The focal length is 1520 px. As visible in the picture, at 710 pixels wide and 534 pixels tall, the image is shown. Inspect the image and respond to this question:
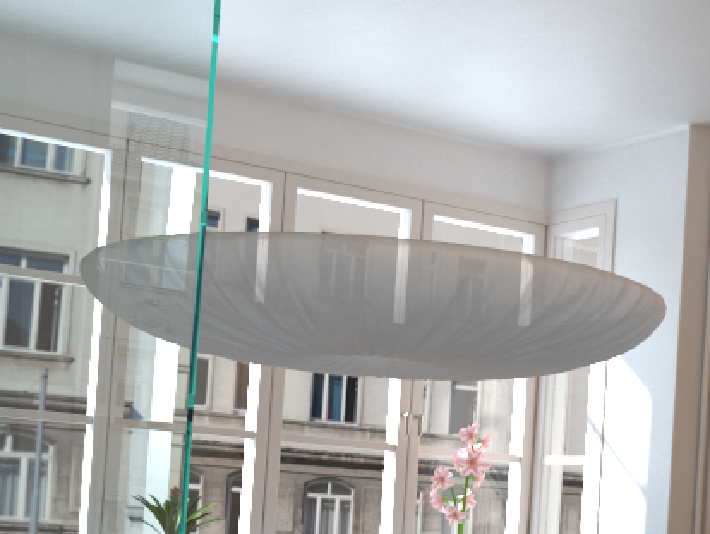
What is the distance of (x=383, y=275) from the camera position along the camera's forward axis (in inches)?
127

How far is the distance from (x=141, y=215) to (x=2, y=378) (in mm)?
606

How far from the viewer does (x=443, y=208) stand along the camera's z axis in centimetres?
688

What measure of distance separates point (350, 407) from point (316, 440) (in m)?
49.2

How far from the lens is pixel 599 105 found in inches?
247

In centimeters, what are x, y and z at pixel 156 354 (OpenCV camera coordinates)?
(-27, 12, 211)

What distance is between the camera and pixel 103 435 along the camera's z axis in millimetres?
2242

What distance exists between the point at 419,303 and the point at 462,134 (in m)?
3.72

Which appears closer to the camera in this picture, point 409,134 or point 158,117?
point 158,117

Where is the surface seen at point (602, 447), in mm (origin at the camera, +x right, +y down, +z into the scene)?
(1090, 786, 6587)

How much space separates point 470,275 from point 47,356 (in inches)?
41.4

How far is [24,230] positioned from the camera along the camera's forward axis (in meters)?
2.66

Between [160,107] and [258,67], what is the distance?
399cm

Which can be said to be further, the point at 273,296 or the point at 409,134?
the point at 409,134

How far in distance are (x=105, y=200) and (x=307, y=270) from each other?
0.93 metres

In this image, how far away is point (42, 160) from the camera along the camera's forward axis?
2.62m

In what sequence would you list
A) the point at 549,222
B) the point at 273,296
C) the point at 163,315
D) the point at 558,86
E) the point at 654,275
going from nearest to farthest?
the point at 163,315 → the point at 273,296 → the point at 558,86 → the point at 654,275 → the point at 549,222

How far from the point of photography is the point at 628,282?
136 inches

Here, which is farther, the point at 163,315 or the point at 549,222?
the point at 549,222

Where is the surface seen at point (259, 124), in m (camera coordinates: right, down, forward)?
(-0.39, -0.58, 6.46)

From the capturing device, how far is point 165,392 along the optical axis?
2069 millimetres

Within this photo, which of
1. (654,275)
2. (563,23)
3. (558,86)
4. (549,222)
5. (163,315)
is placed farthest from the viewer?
(549,222)

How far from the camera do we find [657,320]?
3.72 m
